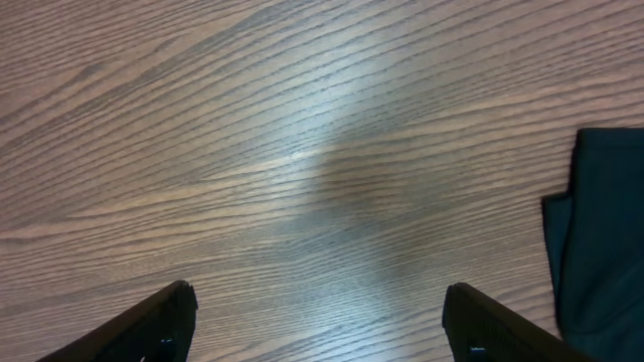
* **measured distance pixel column 541, row 55 to the black garment at column 609, row 241:** 16 cm
* **lens-to-black garment at column 609, row 241 distance:** 26 cm
* **pixel column 64, row 210 distance from lens:** 30 cm
* **measured depth of pixel column 204, row 24:** 27 cm
* **pixel column 387, row 131 camera range:** 27 cm
* **3D distance between pixel column 64, row 210 and pixel column 632, row 173:** 49 cm
* **point-to-point distance pixel column 196, row 23–pixel column 387, row 131:** 18 cm
* **pixel column 589, row 318 observed depth:** 27 cm
